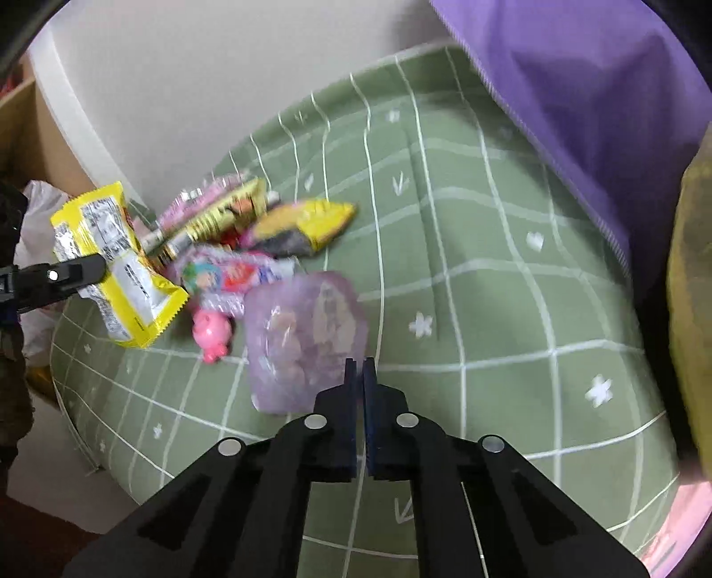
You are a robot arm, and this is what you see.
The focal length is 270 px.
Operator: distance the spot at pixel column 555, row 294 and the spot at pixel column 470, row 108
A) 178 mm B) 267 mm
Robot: A
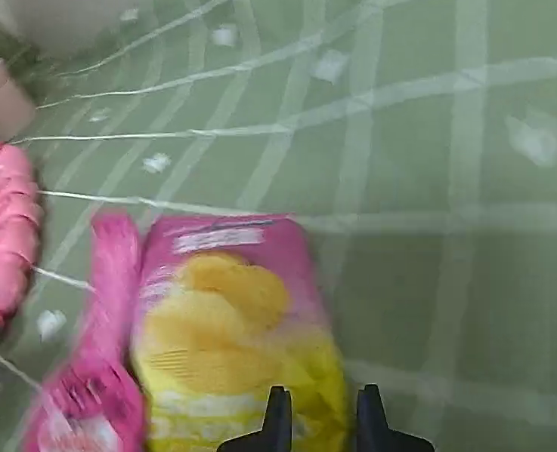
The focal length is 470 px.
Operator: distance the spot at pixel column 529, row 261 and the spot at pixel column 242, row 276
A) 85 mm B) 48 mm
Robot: A
